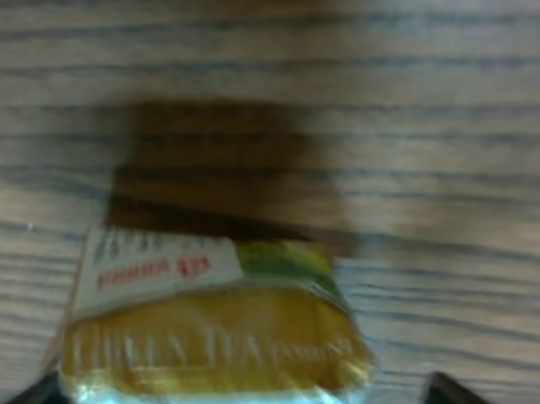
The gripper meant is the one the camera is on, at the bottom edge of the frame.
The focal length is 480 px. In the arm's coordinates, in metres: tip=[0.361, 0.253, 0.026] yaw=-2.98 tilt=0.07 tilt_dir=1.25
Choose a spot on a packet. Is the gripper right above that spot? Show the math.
Packet: at (216, 359)
Spot straight below the gripper: (245, 397)
Error right in the image: about -0.005 m
Error up in the image: about 0.020 m
Image right, in the arm's axes = (cos(yaw), sin(yaw)) = (cos(-2.98), sin(-2.98)) = (-0.987, -0.161)
Image up, in the arm's axes = (-sin(yaw), cos(yaw)) = (0.161, -0.987)
Move = error right * image right + error up * image up = -0.005 * (-0.987, -0.161) + 0.020 * (0.161, -0.987) = (0.008, -0.019) m
Target = tip + move = (0.361, 0.253) + (0.008, -0.019) = (0.369, 0.234) m
Length of the move = sqrt(0.008^2 + (-0.019)^2) = 0.021 m
Lined up (within 0.02 m)? 0.021 >= 0.02, so no
